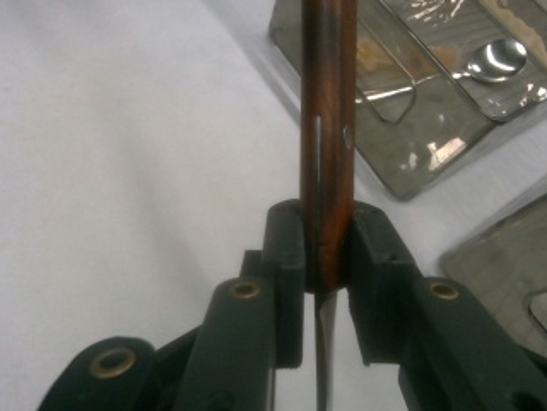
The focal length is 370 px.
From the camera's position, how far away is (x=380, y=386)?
165mm

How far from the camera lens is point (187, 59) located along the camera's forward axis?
225mm

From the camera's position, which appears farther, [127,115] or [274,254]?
[127,115]

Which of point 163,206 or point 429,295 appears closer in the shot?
point 429,295

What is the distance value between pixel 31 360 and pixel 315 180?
12.6 cm

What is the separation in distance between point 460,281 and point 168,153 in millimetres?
166

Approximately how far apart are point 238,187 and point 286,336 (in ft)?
0.41

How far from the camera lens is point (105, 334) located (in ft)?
0.49

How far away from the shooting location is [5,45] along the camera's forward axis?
0.645ft

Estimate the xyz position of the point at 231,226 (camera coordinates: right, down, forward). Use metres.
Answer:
(-0.020, 0.010, 0.183)

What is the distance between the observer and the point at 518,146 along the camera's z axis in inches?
10.67

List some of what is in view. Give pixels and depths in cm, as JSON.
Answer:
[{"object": "knife", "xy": [325, 129], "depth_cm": 8.7}]

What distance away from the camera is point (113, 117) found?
19.4 cm

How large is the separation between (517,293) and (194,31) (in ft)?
0.77

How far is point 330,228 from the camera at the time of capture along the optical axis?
0.09m

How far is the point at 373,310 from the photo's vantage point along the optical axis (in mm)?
73

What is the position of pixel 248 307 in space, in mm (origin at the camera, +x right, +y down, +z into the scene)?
(-4, 17, 64)

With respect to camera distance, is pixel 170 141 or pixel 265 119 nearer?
pixel 170 141
